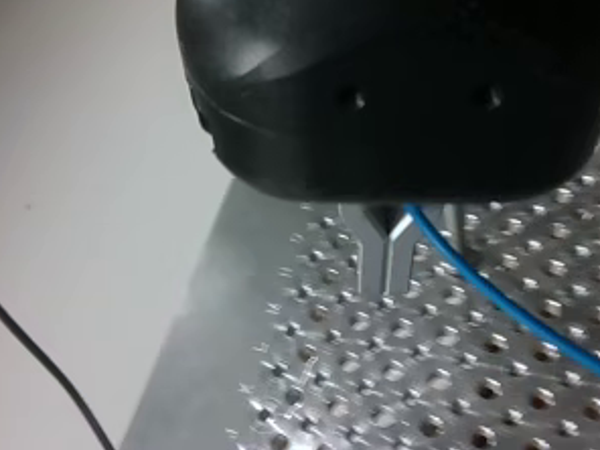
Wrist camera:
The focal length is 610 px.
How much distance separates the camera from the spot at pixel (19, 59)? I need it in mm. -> 476 millimetres
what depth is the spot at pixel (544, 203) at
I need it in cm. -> 28.7 centimetres
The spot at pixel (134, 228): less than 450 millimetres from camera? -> yep
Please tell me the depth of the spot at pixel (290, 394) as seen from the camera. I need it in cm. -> 26.8 centimetres
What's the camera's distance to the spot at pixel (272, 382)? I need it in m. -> 0.274 metres
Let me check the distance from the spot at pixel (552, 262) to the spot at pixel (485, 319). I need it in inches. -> 1.6 inches
